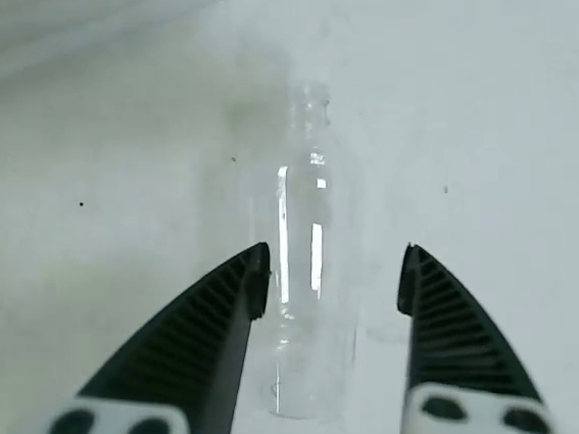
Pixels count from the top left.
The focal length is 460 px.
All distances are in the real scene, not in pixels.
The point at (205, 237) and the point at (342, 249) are 5 cm apart.
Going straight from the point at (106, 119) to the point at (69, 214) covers 4 cm.
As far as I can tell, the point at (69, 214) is 17 cm from the camera.
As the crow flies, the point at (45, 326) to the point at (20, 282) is 2 cm.
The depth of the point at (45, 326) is 18 cm.
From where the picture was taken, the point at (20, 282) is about 17 cm away.
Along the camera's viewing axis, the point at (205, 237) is 18 cm out.
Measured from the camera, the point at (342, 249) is 18 cm away.
